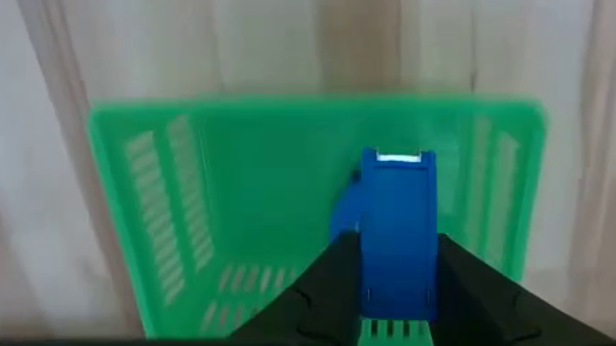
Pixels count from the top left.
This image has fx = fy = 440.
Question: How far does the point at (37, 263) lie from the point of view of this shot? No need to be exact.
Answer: about 26 cm

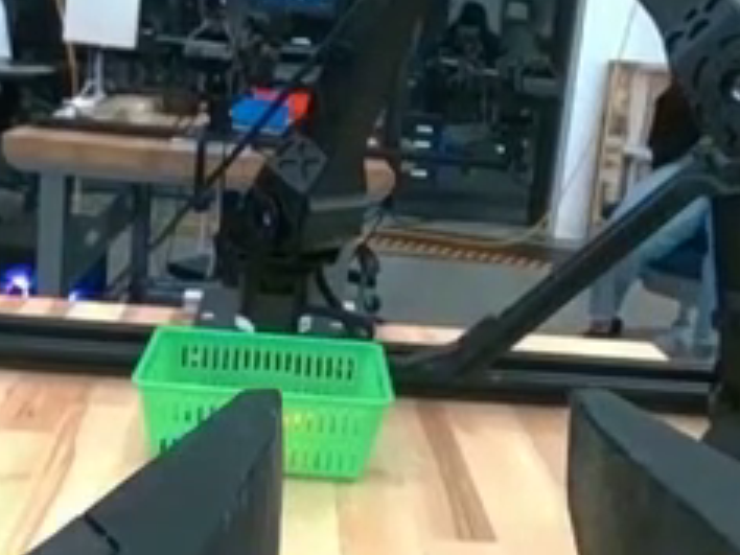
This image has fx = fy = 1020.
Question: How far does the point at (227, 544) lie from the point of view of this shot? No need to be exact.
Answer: about 8 cm

